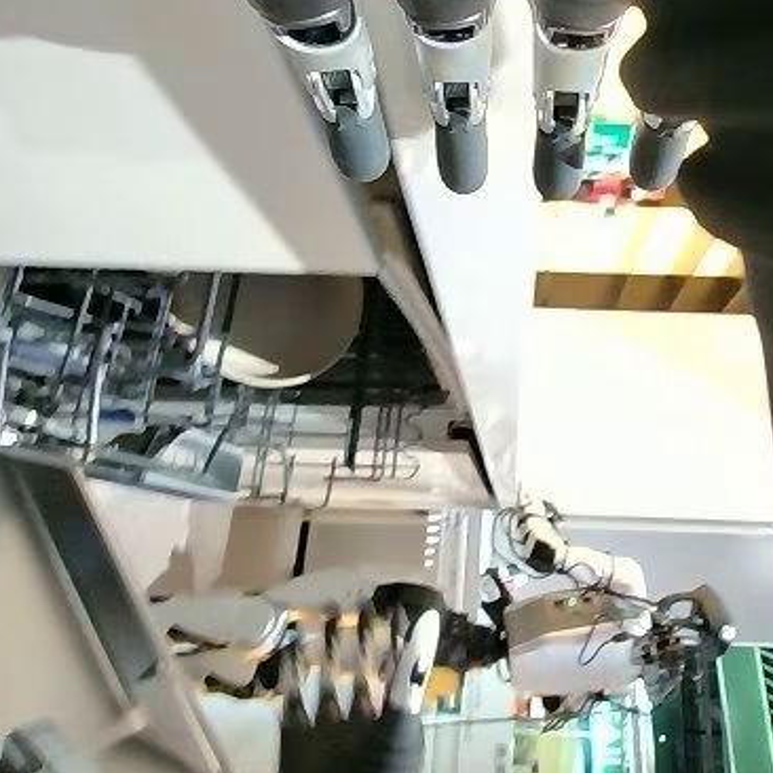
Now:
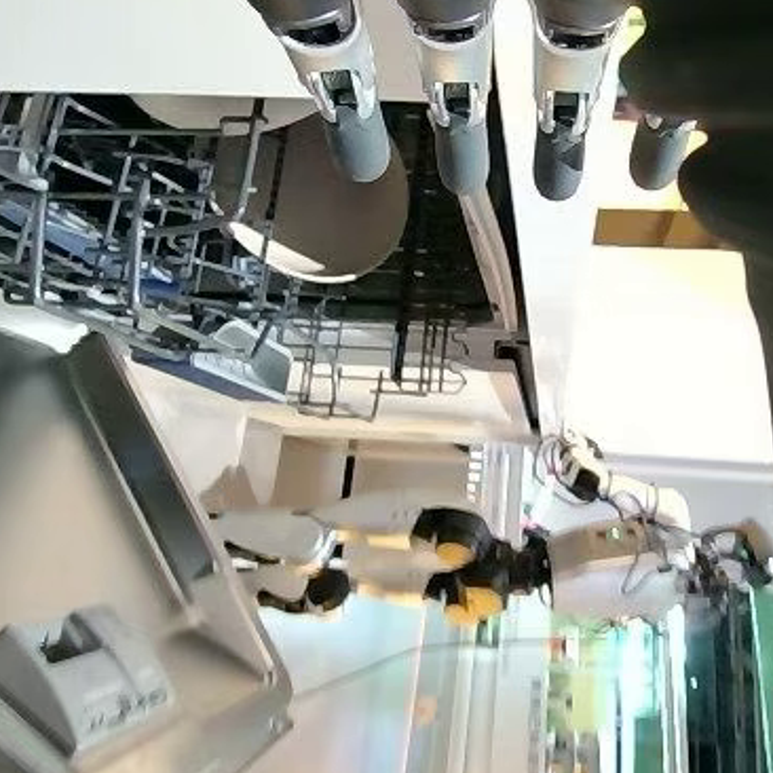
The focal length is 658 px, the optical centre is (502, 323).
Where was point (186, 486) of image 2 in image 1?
[134, 583]
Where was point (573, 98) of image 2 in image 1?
on the gripper
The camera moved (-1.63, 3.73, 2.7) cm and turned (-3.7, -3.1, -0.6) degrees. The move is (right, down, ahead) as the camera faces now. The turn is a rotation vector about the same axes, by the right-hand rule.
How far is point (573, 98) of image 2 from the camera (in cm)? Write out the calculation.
Same point in image 1: it moves with the camera, so can't triangulate
Depth by eye ≈ 15.6 cm
